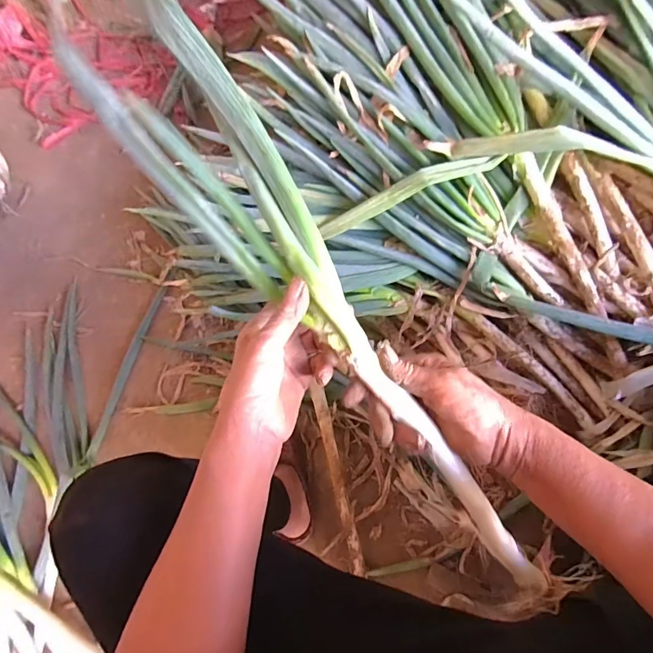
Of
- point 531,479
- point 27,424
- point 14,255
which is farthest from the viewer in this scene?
point 14,255

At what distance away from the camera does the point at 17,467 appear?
806mm

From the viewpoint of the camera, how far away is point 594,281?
611 millimetres

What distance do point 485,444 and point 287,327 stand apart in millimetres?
175

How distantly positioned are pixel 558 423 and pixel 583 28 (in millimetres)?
573

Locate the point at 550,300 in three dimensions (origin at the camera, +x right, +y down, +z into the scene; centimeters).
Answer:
(35.4, -3.9, 63.7)

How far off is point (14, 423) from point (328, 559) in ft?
2.197

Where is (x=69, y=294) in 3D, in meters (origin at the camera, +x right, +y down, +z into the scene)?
(-0.566, -0.064, 0.967)

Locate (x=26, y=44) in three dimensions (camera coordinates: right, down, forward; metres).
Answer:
(-0.824, -0.772, 1.271)

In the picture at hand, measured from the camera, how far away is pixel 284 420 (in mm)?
316

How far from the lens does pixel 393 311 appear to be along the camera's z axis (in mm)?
717

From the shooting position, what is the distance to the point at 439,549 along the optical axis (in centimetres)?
65.9

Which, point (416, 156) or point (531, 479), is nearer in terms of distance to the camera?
point (531, 479)

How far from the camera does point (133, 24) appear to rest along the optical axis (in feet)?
4.475

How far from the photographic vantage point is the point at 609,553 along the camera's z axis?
265mm

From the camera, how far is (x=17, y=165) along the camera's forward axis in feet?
3.656

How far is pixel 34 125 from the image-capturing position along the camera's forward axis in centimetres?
117.3

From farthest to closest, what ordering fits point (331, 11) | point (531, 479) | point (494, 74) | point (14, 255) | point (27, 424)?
point (14, 255) → point (27, 424) → point (331, 11) → point (494, 74) → point (531, 479)

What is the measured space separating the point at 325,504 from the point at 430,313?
1.274 feet

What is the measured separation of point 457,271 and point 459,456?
400mm

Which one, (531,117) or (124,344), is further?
(124,344)

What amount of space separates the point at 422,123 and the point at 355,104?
0.111 m

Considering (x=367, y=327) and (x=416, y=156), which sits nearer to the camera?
(x=416, y=156)
